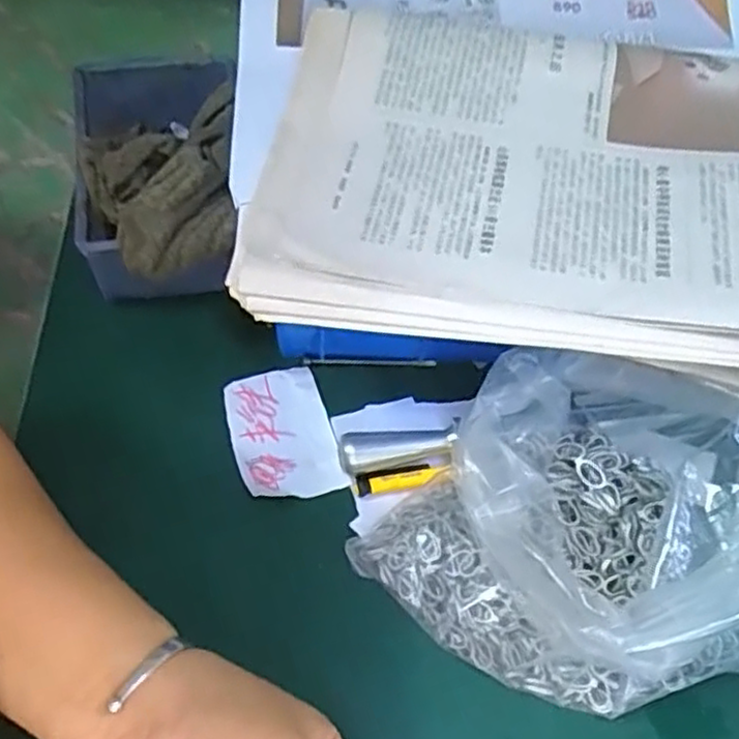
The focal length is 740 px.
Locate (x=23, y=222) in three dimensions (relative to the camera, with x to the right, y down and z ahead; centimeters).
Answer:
(-71.4, -29.9, 153.7)

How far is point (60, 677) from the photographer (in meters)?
0.256

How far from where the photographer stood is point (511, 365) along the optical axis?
34.6 centimetres

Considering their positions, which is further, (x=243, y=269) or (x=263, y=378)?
(x=263, y=378)

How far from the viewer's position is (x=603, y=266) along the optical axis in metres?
0.324

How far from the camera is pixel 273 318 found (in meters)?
0.322

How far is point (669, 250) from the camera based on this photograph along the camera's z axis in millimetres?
326

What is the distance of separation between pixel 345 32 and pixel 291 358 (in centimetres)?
17.5

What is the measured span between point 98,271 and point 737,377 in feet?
1.044

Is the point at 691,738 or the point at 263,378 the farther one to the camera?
the point at 263,378

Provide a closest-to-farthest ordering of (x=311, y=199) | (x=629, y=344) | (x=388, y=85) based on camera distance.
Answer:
(x=629, y=344), (x=311, y=199), (x=388, y=85)

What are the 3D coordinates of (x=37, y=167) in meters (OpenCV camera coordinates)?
(-0.732, -0.440, 1.656)

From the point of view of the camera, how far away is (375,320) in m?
0.318

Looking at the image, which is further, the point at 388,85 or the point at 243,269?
the point at 388,85

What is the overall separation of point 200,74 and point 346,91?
12.3cm

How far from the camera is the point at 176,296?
17.17 inches

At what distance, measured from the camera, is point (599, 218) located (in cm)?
34.1

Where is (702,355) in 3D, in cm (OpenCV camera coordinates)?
(13.7, -0.5, 30.7)

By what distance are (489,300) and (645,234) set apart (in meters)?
0.079

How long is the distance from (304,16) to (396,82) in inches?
3.09

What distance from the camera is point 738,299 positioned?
306 millimetres

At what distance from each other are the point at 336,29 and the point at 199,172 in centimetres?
10.9

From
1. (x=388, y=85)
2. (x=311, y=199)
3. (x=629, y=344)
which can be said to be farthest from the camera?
(x=388, y=85)
